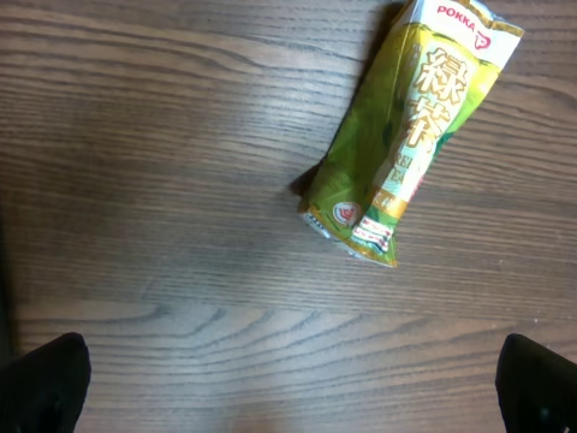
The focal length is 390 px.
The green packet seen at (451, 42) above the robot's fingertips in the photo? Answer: Yes.
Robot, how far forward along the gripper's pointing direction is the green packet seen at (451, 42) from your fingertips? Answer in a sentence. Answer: Along the tool axis, the green packet seen at (451, 42) sits beyond the tool tip by 0.118 m.
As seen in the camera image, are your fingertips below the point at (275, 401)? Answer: No.
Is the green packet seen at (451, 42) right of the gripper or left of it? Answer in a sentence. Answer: Relative to my fingers, the green packet seen at (451, 42) is on my right.
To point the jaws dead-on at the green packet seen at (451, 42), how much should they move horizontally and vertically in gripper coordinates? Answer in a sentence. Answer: To center the green packet seen at (451, 42) on the tool axis, the gripper moves 0.074 m right and 0.066 m up.
